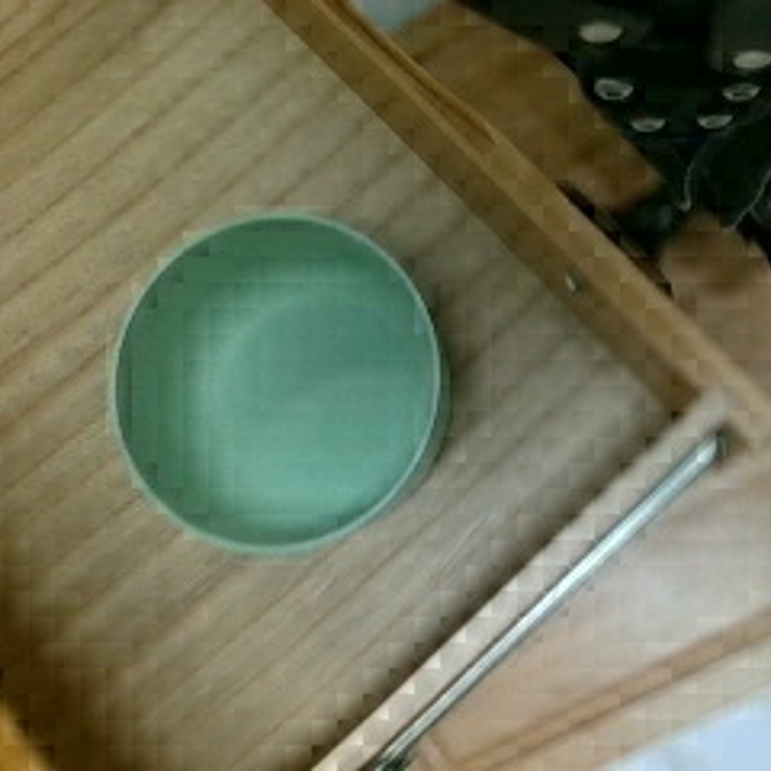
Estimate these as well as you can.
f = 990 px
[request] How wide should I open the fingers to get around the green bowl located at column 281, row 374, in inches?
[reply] About 4.6 in, judging by the image.
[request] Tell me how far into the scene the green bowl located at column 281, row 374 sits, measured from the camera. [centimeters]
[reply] It's 37.7 cm away.
